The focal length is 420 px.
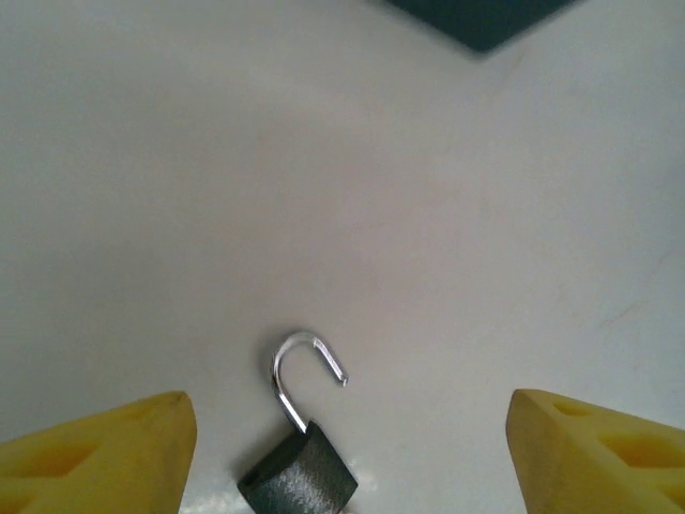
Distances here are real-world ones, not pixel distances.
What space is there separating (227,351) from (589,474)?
0.10 m

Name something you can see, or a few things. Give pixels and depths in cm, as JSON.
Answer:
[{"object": "padlock", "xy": [299, 482], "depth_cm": 13.6}]

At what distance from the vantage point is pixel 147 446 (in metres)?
0.07

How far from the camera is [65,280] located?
4.60 inches

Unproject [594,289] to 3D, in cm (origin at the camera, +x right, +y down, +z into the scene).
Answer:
(13.9, 1.8, 23.0)

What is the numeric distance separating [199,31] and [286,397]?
0.13 m

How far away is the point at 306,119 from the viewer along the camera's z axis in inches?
6.04

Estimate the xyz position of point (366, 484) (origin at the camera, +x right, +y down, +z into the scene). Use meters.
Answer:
(0.009, 0.087, 0.159)

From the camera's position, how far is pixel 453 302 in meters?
0.18

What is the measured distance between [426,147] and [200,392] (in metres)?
0.13

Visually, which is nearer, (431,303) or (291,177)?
(291,177)

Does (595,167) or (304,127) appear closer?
(304,127)

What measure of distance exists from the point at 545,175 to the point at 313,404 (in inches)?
6.38

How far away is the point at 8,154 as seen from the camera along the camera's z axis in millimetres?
112

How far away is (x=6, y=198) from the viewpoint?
0.11m

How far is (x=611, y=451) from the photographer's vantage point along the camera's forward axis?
65 mm

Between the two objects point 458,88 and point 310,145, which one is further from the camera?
point 458,88

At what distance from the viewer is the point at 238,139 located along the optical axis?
0.464ft
